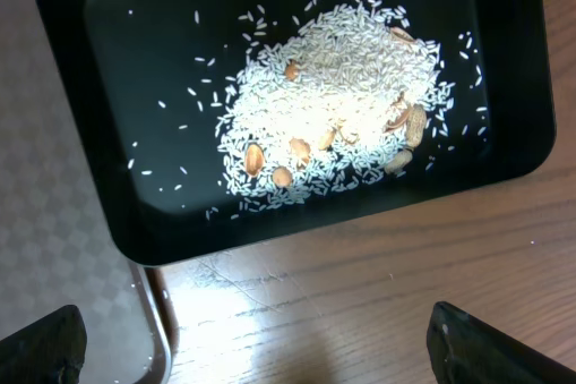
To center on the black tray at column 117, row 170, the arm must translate left.
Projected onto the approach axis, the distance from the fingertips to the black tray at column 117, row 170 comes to 15.7 centimetres.
